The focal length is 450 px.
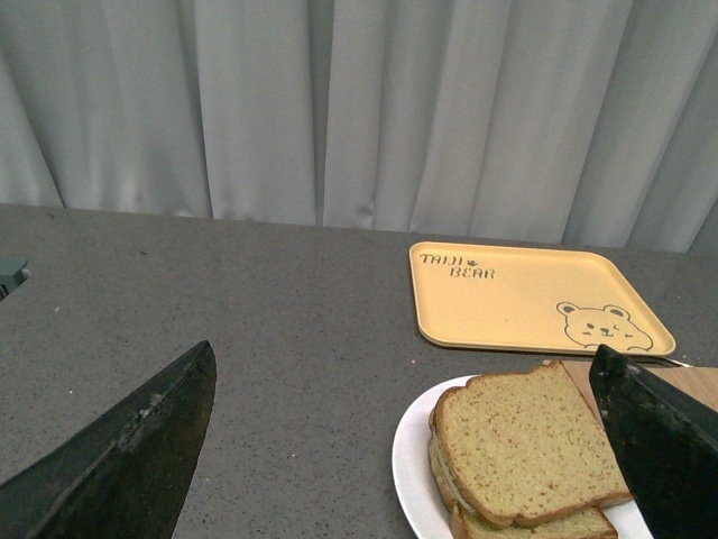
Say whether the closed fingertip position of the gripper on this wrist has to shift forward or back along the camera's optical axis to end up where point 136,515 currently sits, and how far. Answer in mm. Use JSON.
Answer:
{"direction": "back", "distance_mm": 31}

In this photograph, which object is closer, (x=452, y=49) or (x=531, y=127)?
(x=452, y=49)

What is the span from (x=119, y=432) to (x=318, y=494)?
0.324 metres

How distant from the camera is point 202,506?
1.125 feet

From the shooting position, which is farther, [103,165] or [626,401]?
[103,165]

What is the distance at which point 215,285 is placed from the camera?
591 mm

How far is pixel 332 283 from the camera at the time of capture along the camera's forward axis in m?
0.612

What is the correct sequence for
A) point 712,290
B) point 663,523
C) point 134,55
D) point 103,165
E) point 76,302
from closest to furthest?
point 663,523, point 76,302, point 134,55, point 712,290, point 103,165

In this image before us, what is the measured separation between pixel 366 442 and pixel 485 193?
455mm

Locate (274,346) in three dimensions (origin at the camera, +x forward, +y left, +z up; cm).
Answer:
(49.9, 9.3, -7.8)

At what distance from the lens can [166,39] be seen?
599 mm

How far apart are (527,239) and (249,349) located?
496mm

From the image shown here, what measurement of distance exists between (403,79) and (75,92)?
478mm

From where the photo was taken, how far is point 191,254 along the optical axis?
652 mm

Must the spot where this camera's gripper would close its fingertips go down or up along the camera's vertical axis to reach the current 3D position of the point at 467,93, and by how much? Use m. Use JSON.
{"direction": "up", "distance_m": 0.267}

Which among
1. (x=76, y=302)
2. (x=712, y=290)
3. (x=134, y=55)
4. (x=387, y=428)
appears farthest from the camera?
(x=712, y=290)

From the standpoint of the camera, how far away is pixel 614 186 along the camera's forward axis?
69.8cm

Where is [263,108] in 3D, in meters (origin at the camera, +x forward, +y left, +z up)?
(0.643, 0.137, 0.241)

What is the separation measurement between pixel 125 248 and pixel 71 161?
19.7 cm

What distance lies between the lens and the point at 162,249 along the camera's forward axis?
0.660 m

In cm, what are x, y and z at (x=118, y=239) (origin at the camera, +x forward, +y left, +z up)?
(67.8, 36.5, 5.5)

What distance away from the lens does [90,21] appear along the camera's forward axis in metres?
0.596

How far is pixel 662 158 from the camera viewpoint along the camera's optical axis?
2.230 feet

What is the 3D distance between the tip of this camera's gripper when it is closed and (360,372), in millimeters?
381

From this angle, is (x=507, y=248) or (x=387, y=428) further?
(x=507, y=248)

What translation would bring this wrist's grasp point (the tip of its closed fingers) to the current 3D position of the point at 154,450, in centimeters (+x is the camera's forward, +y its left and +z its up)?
(-2.8, 4.4, -1.1)

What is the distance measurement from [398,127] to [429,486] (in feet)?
1.599
